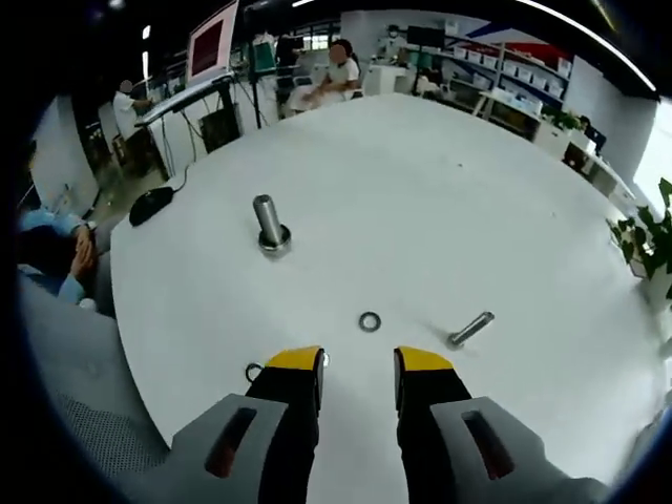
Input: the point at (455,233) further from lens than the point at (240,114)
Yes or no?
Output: No.
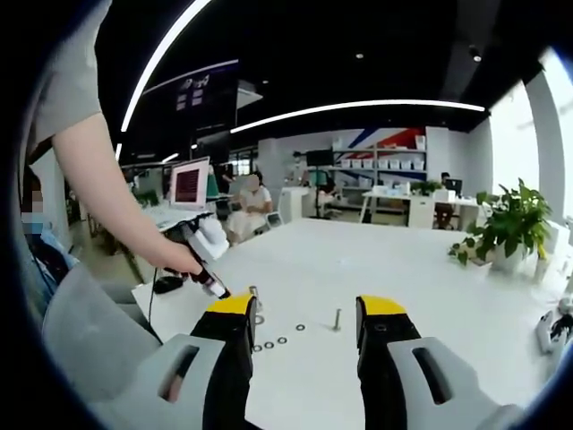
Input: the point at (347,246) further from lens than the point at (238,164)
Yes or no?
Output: No.
